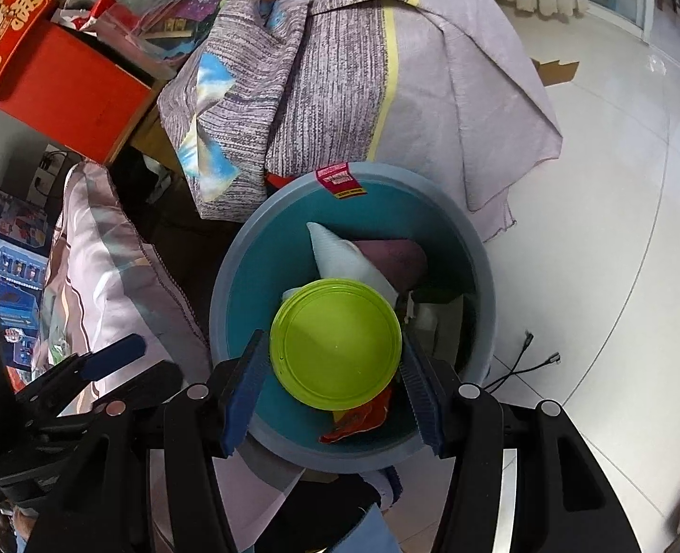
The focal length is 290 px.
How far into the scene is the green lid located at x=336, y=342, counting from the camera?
Approximately 119 millimetres.

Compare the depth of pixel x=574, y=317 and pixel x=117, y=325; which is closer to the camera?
Pixel x=117, y=325 sits closer.

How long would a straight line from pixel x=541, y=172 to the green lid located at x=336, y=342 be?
~665 millimetres

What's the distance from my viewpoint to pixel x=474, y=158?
Its depth is about 338 millimetres.

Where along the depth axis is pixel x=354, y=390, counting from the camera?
Roughly 114 millimetres.

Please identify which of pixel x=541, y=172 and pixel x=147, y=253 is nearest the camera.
That's pixel x=147, y=253.

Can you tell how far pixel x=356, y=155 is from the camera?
Somewhere near 258 millimetres.

